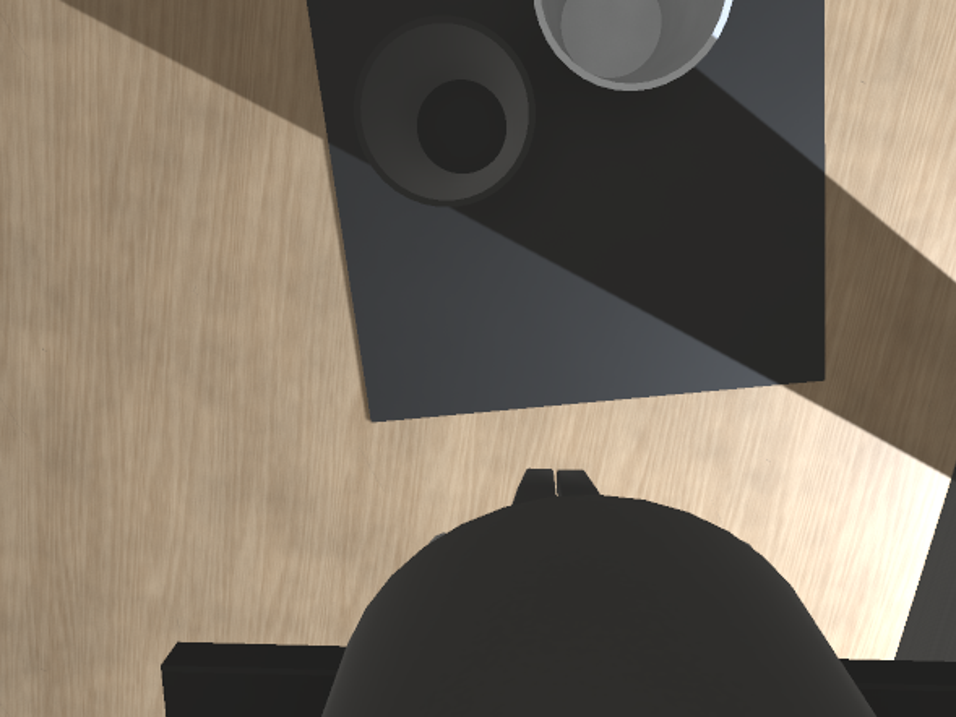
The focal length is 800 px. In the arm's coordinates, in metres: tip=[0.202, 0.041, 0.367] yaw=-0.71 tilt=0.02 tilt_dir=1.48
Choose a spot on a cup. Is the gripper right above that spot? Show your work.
Cup: at (632, 38)
Where the gripper would land: (537, 292)
Error right in the picture ~ 0.046 m
Error up in the picture ~ 0.137 m
Picture right, in the arm's axes = (cos(yaw), sin(yaw)) = (cos(-0.71), sin(-0.71)) = (0.758, -0.652)
Picture up, in the arm's axes = (-sin(yaw), cos(yaw)) = (0.652, 0.758)
Move = error right * picture right + error up * picture up = 0.046 * (0.758, -0.652) + 0.137 * (0.652, 0.758) = (0.124, 0.074) m
New position = tip + move = (0.202, 0.041) + (0.124, 0.074) = (0.326, 0.115) m
Length of the move = sqrt(0.124**2 + 0.074**2) = 0.144 m
Lined up (within 0.02 m)? 0.144 >= 0.02, so no
